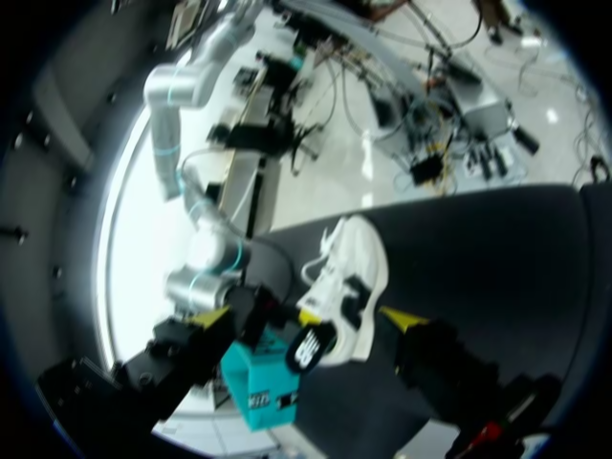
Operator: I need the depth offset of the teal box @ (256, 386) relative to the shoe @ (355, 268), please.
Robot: 0.07 meters
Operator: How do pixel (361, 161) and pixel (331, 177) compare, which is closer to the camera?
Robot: pixel (361, 161)
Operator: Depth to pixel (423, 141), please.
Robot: 0.90 meters
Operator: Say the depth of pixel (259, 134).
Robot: 1.79 meters
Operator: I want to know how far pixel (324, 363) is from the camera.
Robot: 0.31 meters
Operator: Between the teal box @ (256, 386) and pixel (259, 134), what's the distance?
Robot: 1.99 meters
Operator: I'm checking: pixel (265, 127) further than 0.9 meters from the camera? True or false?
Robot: true
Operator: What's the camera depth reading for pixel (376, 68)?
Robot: 1.39 meters
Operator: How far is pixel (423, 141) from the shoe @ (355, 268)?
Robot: 0.99 meters
